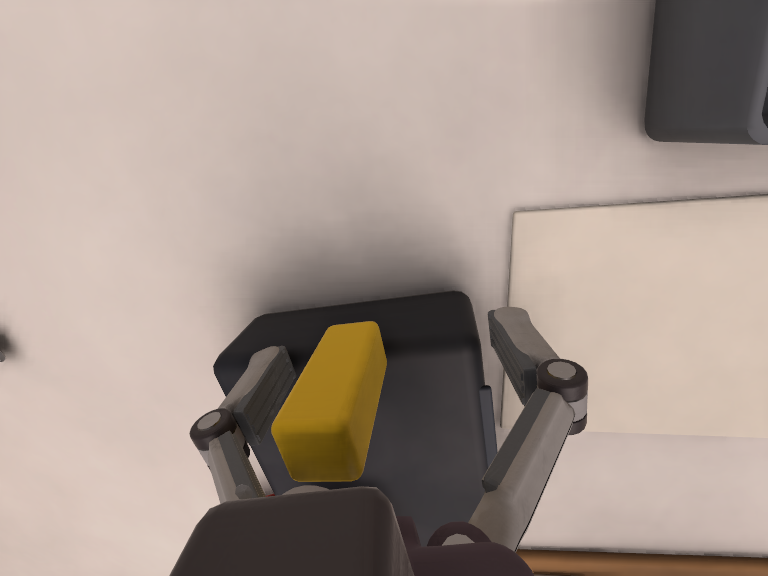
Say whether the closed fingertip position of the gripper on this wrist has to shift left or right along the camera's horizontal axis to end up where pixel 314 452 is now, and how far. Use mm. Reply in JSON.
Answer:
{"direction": "left", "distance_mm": 17}

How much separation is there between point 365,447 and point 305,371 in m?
0.027

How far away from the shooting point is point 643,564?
0.736 ft

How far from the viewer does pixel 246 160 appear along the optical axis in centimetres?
15.4

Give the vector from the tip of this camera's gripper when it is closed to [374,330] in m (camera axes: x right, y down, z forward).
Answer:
(-0.004, -0.010, -0.015)

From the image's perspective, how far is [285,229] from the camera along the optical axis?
0.166 m

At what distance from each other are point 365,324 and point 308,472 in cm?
4.9

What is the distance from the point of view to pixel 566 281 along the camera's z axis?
0.506 ft

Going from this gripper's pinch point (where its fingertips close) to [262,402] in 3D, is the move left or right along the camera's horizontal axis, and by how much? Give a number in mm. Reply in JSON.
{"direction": "left", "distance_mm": 42}

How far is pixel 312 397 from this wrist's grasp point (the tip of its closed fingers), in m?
0.047

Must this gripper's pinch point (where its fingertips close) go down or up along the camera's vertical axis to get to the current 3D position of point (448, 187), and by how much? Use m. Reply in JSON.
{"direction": "up", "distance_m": 0.069}

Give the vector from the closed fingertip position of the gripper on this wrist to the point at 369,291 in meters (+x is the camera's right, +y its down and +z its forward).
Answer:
(-0.008, -0.022, 0.047)

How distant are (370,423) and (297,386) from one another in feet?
0.075

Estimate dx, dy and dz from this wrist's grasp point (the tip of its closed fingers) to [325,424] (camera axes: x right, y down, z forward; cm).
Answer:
(-1.4, 0.7, -5.2)

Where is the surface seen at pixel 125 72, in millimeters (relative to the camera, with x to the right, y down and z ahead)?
(-114, -95, 145)

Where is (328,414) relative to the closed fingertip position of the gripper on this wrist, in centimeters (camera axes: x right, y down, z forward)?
(-1.4, 0.5, -5.0)

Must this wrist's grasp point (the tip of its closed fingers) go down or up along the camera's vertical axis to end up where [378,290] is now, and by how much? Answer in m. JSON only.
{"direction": "up", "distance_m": 0.023}

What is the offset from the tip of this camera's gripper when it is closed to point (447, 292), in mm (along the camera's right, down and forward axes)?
(30, -22, 32)

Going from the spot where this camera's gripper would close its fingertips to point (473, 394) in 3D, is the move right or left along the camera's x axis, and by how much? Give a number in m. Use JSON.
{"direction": "right", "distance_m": 0.035}

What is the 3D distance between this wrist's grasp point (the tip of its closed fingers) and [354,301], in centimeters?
5.6
